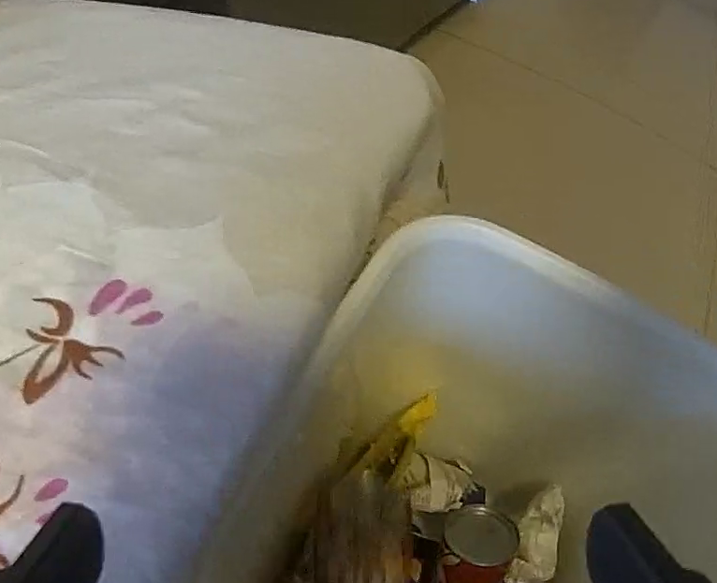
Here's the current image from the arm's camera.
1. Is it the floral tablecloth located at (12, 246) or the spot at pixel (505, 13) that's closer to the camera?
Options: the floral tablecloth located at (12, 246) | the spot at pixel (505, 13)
the floral tablecloth located at (12, 246)
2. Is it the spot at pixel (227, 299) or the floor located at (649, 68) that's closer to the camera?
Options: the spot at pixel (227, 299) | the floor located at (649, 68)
the spot at pixel (227, 299)
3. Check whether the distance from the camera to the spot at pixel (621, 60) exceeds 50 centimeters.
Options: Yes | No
Yes
